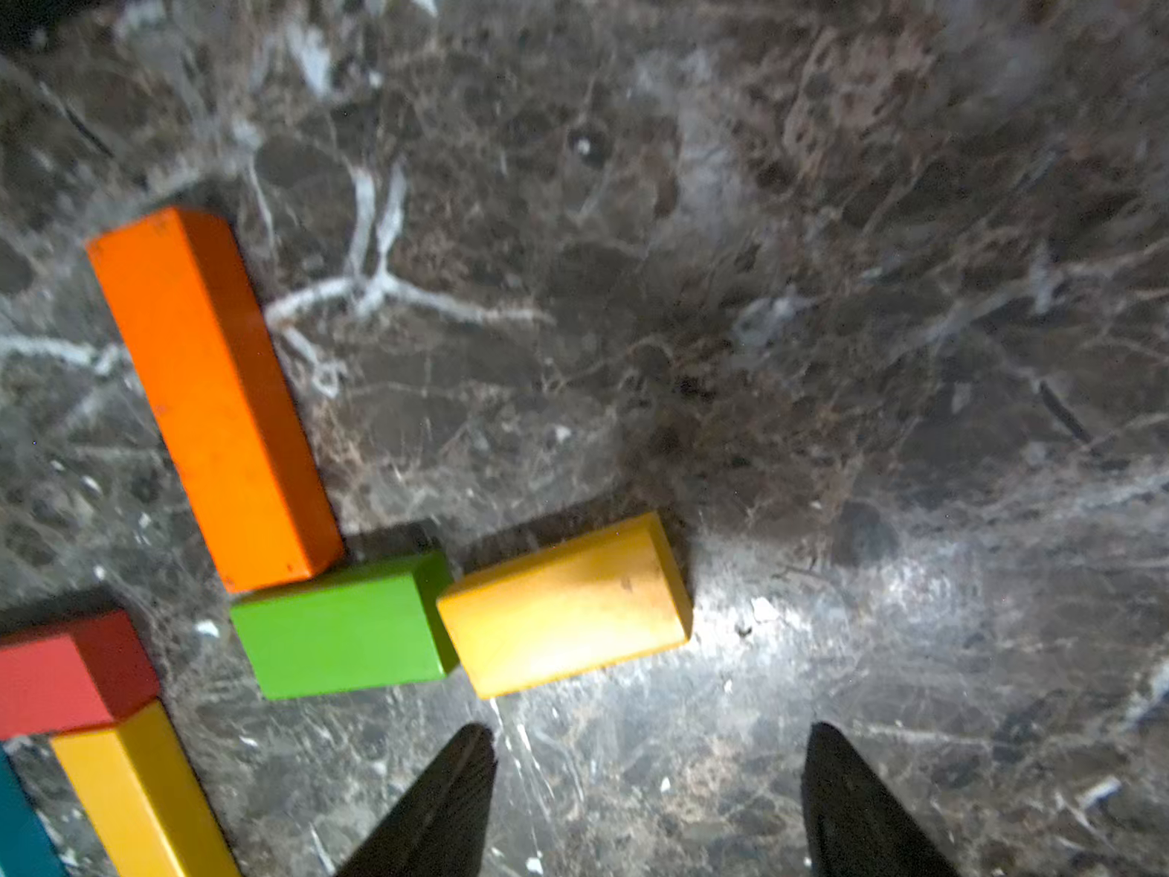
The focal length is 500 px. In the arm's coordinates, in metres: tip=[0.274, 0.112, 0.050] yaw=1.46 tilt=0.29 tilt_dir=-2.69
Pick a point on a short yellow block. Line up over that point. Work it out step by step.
Short yellow block: pixel (583, 605)
Where the gripper would land: (664, 652)
Gap right in the picture ≈ -0.020 m
Gap up in the picture ≈ 0.010 m
Picture right, in the arm's axes = (cos(yaw), sin(yaw)) = (cos(1.46), sin(1.46)) = (0.111, 0.994)
Picture up, in the arm's axes = (-sin(yaw), cos(yaw)) = (-0.994, 0.111)
Move = gap right × picture right + gap up × picture up = -0.020 × (0.111, 0.994) + 0.010 × (-0.994, 0.111) = (-0.012, -0.019) m
New position = tip + move = (0.274, 0.112) + (-0.012, -0.019) = (0.262, 0.093) m
Distance to move = √((-0.012)² + (-0.019)²) = 0.022 m
Already lined up (within 0.02 m)? 0.022 ≥ 0.02, so no
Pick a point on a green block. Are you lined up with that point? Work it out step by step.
Green block: pixel (345, 630)
Where the gripper would land: (664, 652)
Gap right in the picture ≈ -0.087 m
Gap up in the picture ≈ -0.003 m
Picture right, in the arm's axes = (cos(yaw), sin(yaw)) = (cos(1.46), sin(1.46)) = (0.111, 0.994)
Picture up, in the arm's axes = (-sin(yaw), cos(yaw)) = (-0.994, 0.111)
Move = gap right × picture right + gap up × picture up = -0.087 × (0.111, 0.994) + (-0.003) × (-0.994, 0.111) = (-0.007, -0.087) m
New position = tip + move = (0.274, 0.112) + (-0.007, -0.087) = (0.267, 0.025) m
Distance to move = √((-0.007)² + (-0.087)²) = 0.087 m
Lined up (within 0.02 m)? 0.087 ≥ 0.02, so no
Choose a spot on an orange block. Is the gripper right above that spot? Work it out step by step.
Orange block: pixel (171, 274)
Where the gripper would land: (664, 652)
Gap right in the picture ≈ -0.121 m
Gap up in the picture ≈ 0.083 m
Picture right, in the arm's axes = (cos(yaw), sin(yaw)) = (cos(1.46), sin(1.46)) = (0.111, 0.994)
Picture up, in the arm's axes = (-sin(yaw), cos(yaw)) = (-0.994, 0.111)
Move = gap right × picture right + gap up × picture up = -0.121 × (0.111, 0.994) + 0.083 × (-0.994, 0.111) = (-0.096, -0.111) m
New position = tip + move = (0.274, 0.112) + (-0.096, -0.111) = (0.178, 0.001) m
Distance to move = √((-0.096)² + (-0.111)²) = 0.147 m
Lined up (within 0.02 m)? 0.147 ≥ 0.02, so no
